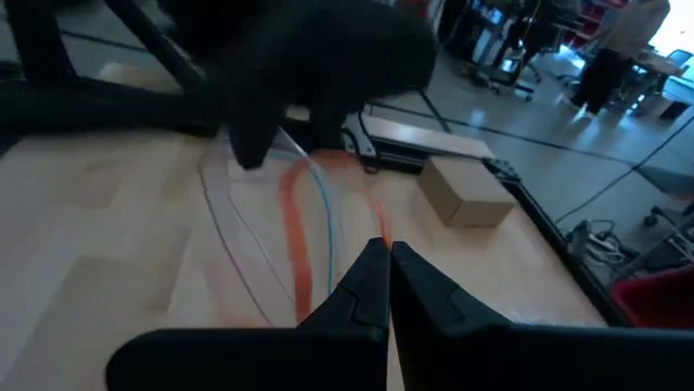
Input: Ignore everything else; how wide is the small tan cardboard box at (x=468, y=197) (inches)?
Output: roughly 5.6 in
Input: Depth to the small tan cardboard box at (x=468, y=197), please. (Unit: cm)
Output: roughly 49.5 cm
